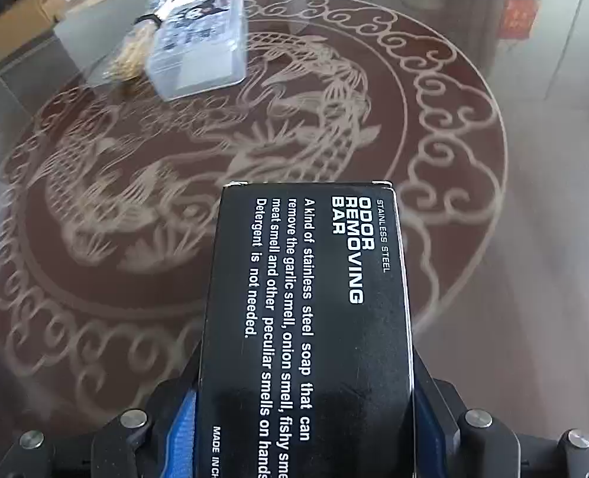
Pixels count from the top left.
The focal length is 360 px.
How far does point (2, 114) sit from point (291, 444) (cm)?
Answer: 44.4 centimeters
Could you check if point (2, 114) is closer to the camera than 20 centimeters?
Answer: no
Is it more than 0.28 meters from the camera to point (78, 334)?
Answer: no
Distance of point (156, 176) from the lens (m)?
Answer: 0.194 meters
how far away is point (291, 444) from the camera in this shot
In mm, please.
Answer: 84 millimeters
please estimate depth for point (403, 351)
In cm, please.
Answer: 9.3 centimeters
